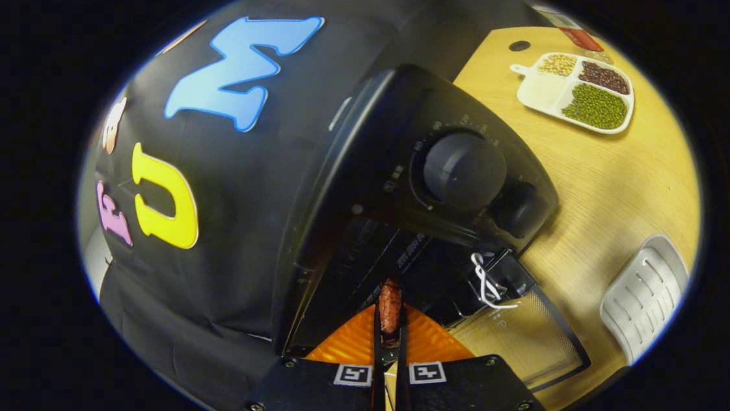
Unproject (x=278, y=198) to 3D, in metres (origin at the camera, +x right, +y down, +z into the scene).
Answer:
(-0.181, -0.019, 0.413)

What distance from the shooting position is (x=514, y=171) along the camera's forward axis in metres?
0.095

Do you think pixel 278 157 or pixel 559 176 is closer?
pixel 559 176

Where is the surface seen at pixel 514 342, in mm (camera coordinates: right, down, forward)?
(123, 129, 103)

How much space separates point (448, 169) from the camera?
0.074 metres

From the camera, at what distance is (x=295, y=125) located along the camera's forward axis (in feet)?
1.167

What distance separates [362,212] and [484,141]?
0.063 metres

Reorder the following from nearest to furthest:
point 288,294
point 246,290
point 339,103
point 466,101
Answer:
1. point 466,101
2. point 288,294
3. point 339,103
4. point 246,290

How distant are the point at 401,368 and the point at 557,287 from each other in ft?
0.529

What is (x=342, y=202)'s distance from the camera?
0.285 ft

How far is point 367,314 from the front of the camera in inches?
4.51

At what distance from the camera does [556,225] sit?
0.426 feet

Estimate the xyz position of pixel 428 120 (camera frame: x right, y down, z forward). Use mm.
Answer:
(24, -38, 73)

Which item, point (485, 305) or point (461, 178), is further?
point (485, 305)

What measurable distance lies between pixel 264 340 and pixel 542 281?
3.049ft

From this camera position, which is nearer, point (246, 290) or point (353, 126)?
point (353, 126)

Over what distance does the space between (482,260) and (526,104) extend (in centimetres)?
21.6

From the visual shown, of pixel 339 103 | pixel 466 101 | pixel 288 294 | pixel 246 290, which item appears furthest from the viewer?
pixel 246 290

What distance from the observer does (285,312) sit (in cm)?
12.7

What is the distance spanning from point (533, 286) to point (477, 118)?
0.467 feet

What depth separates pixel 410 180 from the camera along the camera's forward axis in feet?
0.284

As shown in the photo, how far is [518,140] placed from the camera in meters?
0.085

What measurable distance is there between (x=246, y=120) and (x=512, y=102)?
1.482 feet
